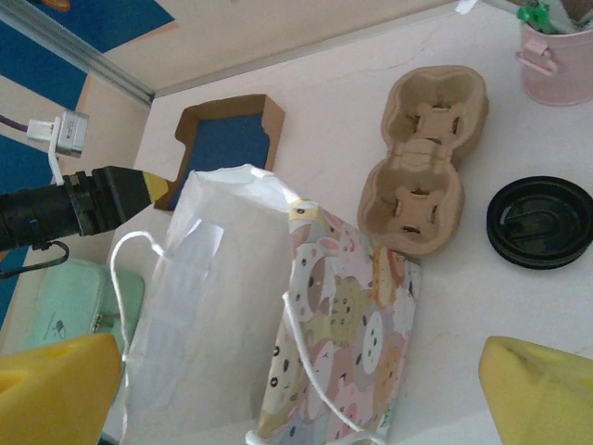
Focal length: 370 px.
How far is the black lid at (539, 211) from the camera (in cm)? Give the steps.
Real span ~ 9.2 cm
Edges: (539, 176), (539, 269)
Apparent span = 269 - 176 = 93 px
Depth = focal length * real span / apparent span = 370 * 9.2 / 93 = 36.6 cm
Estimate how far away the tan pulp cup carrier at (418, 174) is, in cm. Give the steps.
Real span ~ 21.4 cm
Edges: (399, 251), (447, 66)
Apparent span = sqrt((447 - 399)**2 + (251 - 66)**2) = 191 px
Depth = focal length * real span / apparent span = 370 * 21.4 / 191 = 41.5 cm
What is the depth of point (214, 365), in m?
0.332
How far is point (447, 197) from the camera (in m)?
0.370
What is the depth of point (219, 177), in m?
0.290
